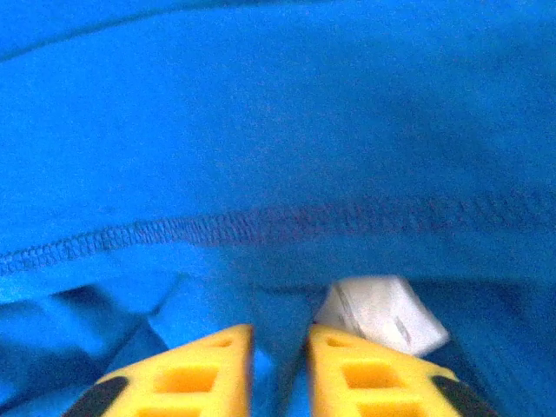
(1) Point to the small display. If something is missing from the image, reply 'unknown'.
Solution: unknown
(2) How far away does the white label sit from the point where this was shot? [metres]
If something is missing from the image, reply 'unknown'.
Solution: ~0.085 m
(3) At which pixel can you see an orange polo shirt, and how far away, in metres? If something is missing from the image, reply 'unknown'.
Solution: unknown
